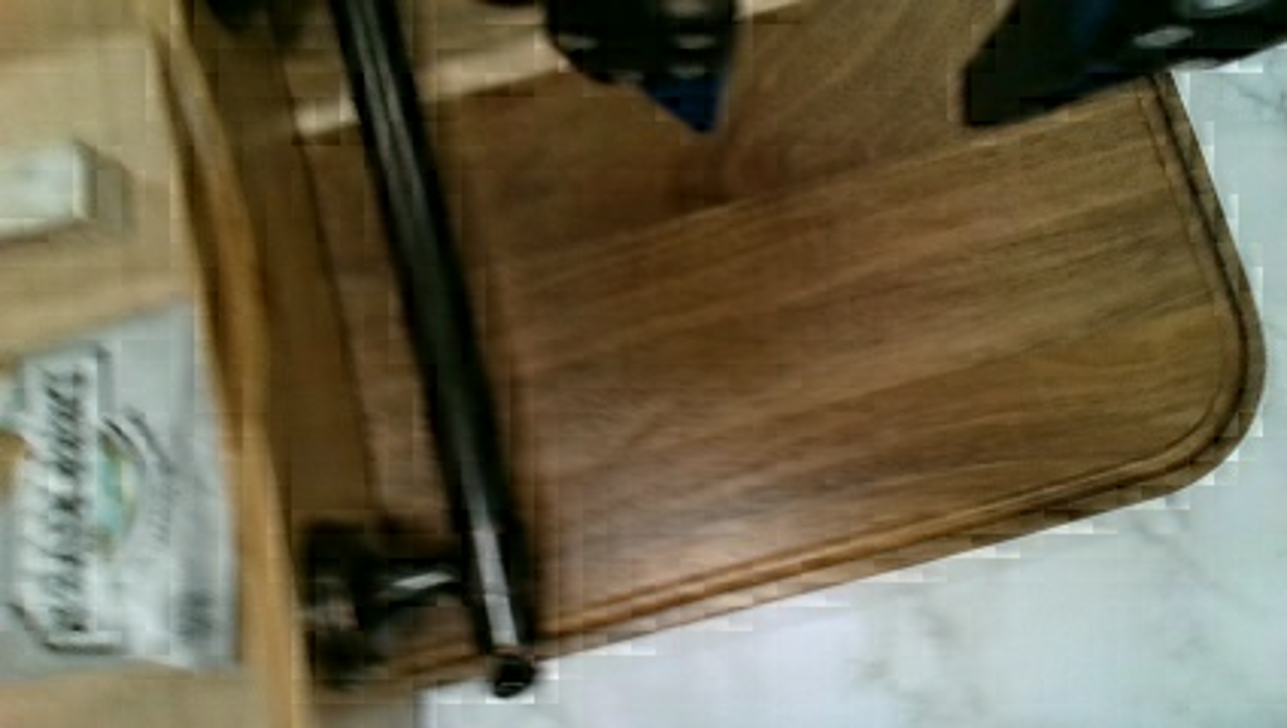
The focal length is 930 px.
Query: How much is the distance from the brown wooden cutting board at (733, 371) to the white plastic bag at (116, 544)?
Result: 218 mm
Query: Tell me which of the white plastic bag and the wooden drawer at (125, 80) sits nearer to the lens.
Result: The white plastic bag
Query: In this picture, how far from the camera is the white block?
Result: 323 mm
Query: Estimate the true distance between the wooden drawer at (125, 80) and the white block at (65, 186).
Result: 62 mm
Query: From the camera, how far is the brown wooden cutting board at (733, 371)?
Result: 357 mm
